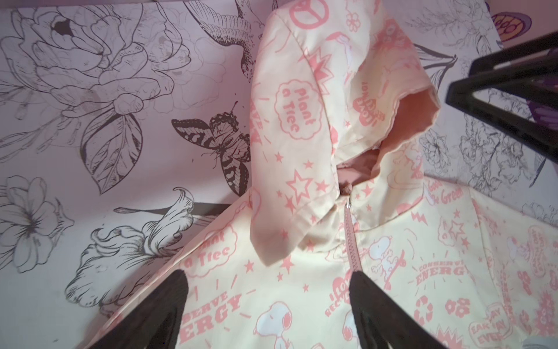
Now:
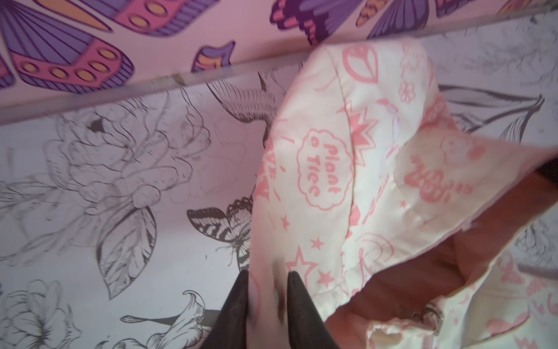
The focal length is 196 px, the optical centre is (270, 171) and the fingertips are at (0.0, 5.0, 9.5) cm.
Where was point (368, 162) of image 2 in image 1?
[331, 90]
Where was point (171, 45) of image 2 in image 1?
out of view
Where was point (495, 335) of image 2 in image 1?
[400, 214]
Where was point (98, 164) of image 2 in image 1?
[71, 68]
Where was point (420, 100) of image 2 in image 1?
[366, 26]
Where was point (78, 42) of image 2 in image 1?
out of view
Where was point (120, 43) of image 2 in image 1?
out of view
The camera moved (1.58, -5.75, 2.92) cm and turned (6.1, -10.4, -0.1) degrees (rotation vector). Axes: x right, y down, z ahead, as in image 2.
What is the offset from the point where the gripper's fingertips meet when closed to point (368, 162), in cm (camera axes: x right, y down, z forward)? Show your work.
Same point in image 1: (331, 90)
Lens distortion: small, but non-square pixels can throw off triangulation
Estimated depth ≈ 15.3 cm
Right of the camera = (x - centre x) × depth / focal length = (368 - 270) × 15.3 / 196 = 7.7 cm
Down from the camera = (y - centre y) × depth / focal length = (162 - 171) × 15.3 / 196 = -0.7 cm
Offset = (right, down, depth) - fingertips = (7.7, -0.7, 15.3) - (0.0, 5.0, 9.5) = (7.7, -5.7, 5.8) cm
Between the fingers? no
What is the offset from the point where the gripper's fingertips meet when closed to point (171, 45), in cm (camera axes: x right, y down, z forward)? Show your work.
Same point in image 1: out of view, so can't triangulate
Estimated depth ≈ 19.3 cm
Right of the camera ≈ -9.8 cm
Down from the camera ≈ -11.7 cm
Offset = (right, down, depth) - fingertips = (-9.8, -11.7, 19.3) - (0.0, 5.0, 9.5) = (-9.8, -16.7, 9.8) cm
Between the fingers? no
